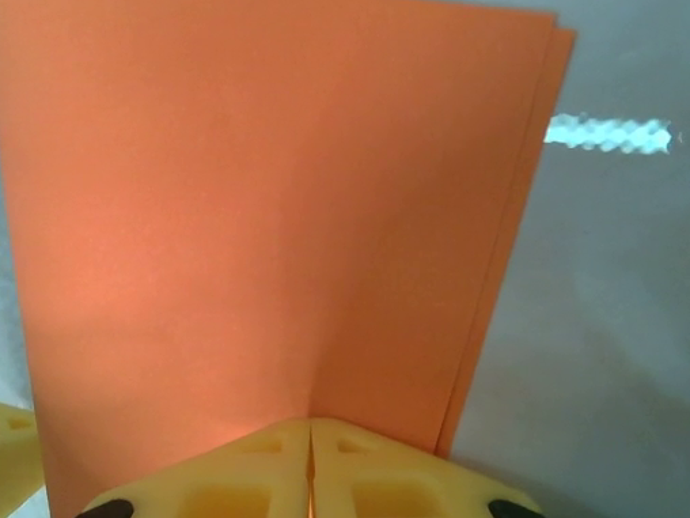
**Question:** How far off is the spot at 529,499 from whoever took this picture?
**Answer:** 0.067 m, roughly.

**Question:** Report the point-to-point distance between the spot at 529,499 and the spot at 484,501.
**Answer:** roughly 0.006 m

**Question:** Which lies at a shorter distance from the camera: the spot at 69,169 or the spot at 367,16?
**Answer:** Going with the spot at 367,16.

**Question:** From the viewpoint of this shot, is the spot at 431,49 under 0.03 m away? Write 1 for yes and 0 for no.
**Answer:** 0

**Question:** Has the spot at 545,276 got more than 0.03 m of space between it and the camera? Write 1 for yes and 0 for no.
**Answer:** 1

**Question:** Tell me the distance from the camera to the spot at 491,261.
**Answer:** Roughly 0.068 m.

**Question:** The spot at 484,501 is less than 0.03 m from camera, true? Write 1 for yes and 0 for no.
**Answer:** 0

